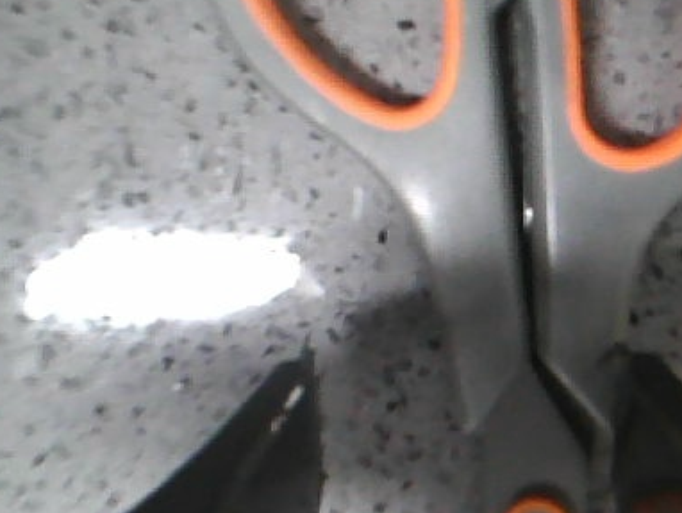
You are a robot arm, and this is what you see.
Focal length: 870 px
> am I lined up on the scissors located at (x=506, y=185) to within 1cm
No
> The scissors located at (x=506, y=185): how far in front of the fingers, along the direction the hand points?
Approx. 2.3cm.
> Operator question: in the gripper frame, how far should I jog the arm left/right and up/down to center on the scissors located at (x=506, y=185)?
Right 0.5cm, up 2.5cm.
